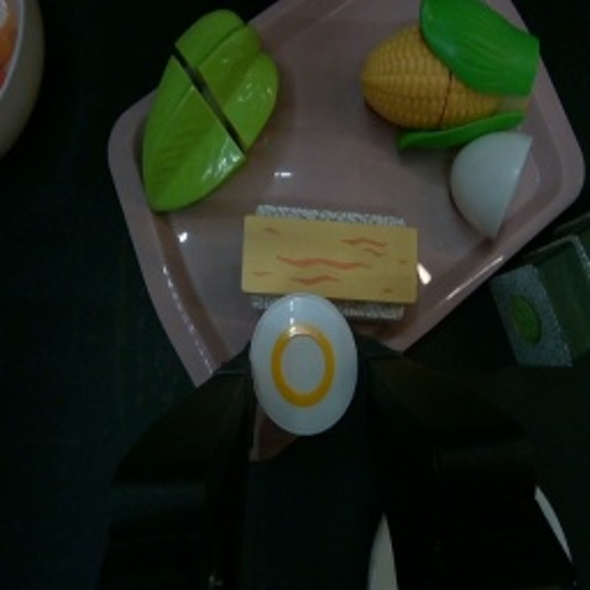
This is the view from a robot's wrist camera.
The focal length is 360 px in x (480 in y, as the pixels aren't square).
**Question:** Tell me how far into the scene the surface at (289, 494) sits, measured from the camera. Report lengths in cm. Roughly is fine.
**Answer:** The surface at (289, 494) sits about 17 centimeters away.

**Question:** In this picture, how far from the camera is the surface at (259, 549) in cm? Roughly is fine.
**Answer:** Roughly 17 centimeters from the viewpoint.

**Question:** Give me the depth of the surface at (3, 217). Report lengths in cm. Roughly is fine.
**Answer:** 16 centimeters.

